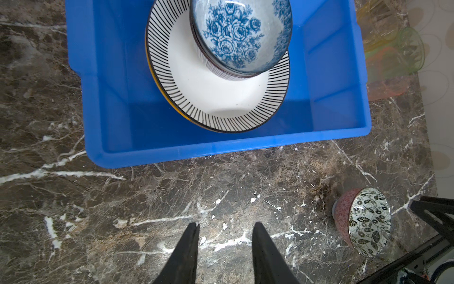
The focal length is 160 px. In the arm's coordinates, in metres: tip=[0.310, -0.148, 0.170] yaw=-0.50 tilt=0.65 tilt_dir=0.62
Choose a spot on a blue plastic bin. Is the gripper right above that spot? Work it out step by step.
Blue plastic bin: pixel (324, 111)
Where the gripper would land: (190, 189)
Error right in the image ≈ 0.245 m
Error up in the image ≈ 0.127 m
Image right, in the arm's axes = (cos(yaw), sin(yaw)) = (cos(-0.50), sin(-0.50)) = (0.878, -0.479)
Image up, in the arm's axes = (-sin(yaw), cos(yaw)) = (0.479, 0.878)
Move = error right × image right + error up × image up = 0.245 × (0.878, -0.479) + 0.127 × (0.479, 0.878) = (0.276, -0.006) m
Goal = tip + move = (0.310, -0.148) + (0.276, -0.006) = (0.586, -0.154) m
Distance to move = √(0.276² + (-0.006)²) = 0.276 m
Lined up (within 0.02 m)? 0.276 ≥ 0.02, so no
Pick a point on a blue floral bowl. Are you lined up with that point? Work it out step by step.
Blue floral bowl: pixel (242, 31)
Where the gripper would land: (190, 189)
Error right in the image ≈ 0.057 m
Error up in the image ≈ 0.205 m
Image right, in the arm's axes = (cos(yaw), sin(yaw)) = (cos(-0.50), sin(-0.50)) = (0.878, -0.479)
Image up, in the arm's axes = (-sin(yaw), cos(yaw)) = (0.479, 0.878)
Move = error right × image right + error up × image up = 0.057 × (0.878, -0.479) + 0.205 × (0.479, 0.878) = (0.148, 0.153) m
Goal = tip + move = (0.310, -0.148) + (0.148, 0.153) = (0.458, 0.005) m
Distance to move = √(0.148² + 0.153²) = 0.213 m
Lined up (within 0.02 m)? 0.213 ≥ 0.02, so no
